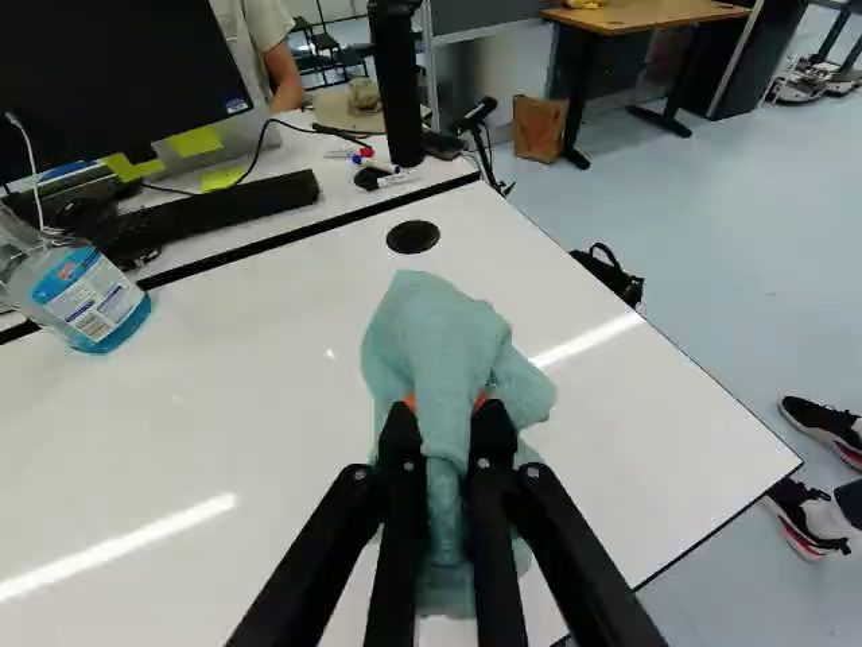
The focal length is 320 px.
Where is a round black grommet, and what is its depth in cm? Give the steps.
Location: (414, 236)
Opposite edges: (387, 237), (439, 237)
Size in pixels = 439 - 387 = 52 px
Real size ≈ 8.8 cm
Distance = focal length × real size / size in pixels = 320 × 8.8 / 52 = 54.2 cm
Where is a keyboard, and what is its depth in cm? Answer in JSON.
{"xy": [127, 236], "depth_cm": 52.9}
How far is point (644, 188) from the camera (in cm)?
191.0
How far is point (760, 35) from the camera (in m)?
2.011
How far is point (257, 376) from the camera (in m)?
0.391
